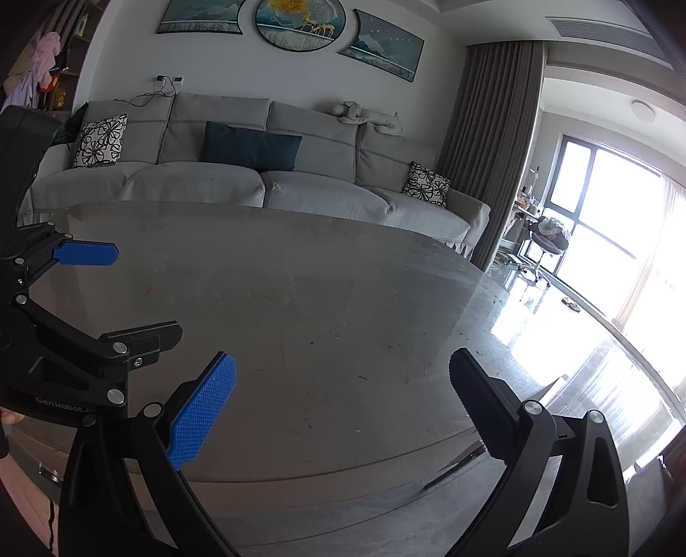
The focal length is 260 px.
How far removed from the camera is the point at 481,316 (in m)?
0.44

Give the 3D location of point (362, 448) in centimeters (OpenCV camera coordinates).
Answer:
(1.6, 13.0, 18.0)

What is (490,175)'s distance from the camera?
5.923 ft

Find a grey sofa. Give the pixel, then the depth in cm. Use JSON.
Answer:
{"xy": [257, 184], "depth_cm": 110.2}

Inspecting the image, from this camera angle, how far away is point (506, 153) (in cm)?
163.5

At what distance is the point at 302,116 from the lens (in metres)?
1.54

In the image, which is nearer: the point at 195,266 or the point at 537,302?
the point at 195,266

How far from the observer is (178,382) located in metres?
0.18

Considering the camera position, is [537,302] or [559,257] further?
[559,257]

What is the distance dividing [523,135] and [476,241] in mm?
992

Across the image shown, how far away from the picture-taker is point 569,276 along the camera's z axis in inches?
99.68

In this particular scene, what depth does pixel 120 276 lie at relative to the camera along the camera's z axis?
0.877 feet

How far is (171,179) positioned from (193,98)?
80.2 cm

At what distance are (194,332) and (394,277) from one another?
35.3 cm

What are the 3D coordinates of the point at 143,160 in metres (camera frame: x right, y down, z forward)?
(-1.220, -0.759, 1.135)

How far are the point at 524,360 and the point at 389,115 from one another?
200.5 centimetres

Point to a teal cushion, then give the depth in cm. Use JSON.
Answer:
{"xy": [251, 150], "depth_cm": 131.6}

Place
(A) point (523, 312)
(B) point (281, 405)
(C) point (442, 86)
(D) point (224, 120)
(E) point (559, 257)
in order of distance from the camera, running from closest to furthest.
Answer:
(B) point (281, 405) → (A) point (523, 312) → (D) point (224, 120) → (C) point (442, 86) → (E) point (559, 257)

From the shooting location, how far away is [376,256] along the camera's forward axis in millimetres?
562
